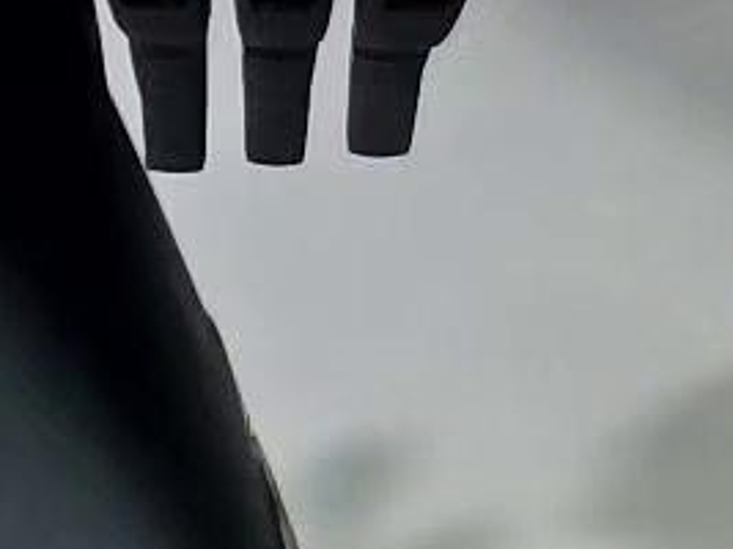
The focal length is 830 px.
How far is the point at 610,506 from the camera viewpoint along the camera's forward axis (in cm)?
63.8

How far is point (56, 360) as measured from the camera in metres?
0.080

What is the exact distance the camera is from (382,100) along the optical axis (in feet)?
0.610

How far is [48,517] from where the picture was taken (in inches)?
3.45

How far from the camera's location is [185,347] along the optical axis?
0.094 m

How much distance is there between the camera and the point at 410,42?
0.541 feet

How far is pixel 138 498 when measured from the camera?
9.1cm

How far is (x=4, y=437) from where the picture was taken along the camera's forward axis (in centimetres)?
8.1

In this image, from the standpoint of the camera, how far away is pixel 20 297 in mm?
75
